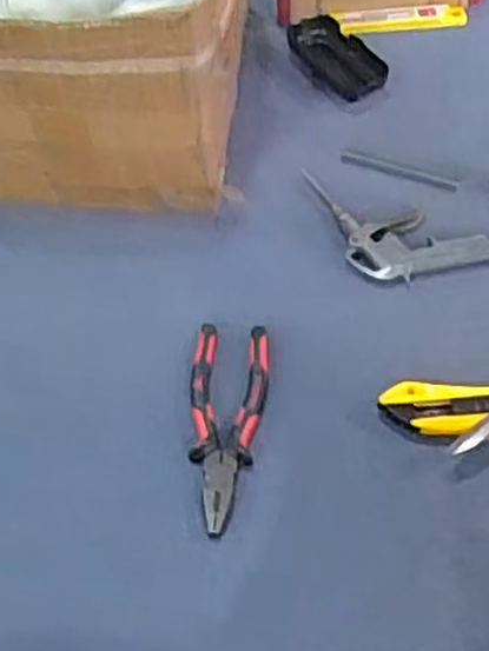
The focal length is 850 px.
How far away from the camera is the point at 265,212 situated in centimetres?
70.4

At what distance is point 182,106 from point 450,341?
268mm

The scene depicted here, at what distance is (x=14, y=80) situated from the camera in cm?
60.2

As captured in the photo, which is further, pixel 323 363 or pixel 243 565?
pixel 323 363

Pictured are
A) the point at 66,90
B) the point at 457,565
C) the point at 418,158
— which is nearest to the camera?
the point at 457,565

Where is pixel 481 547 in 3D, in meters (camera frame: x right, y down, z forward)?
(0.148, 0.139, 0.552)

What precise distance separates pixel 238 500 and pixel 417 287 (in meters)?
0.221

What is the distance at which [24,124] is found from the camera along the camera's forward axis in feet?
2.096

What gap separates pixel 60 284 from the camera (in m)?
0.662

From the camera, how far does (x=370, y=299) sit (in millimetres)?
653

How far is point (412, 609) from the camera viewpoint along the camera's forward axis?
535 mm

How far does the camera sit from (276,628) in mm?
530

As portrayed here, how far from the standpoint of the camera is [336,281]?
66.9cm

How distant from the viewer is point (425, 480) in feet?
1.882

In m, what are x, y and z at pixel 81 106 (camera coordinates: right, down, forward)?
(-0.121, -0.163, 0.617)

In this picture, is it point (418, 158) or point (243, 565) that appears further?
point (418, 158)

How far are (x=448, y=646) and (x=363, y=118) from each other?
1.476ft

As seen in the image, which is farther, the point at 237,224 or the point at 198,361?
the point at 237,224

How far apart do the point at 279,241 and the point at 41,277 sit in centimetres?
19.3

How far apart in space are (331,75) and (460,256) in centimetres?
23.5

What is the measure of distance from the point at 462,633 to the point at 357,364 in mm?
193

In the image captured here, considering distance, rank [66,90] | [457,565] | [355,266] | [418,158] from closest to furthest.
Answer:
[457,565] < [66,90] < [355,266] < [418,158]

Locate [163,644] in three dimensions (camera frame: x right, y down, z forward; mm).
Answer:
(-49, 191, 522)
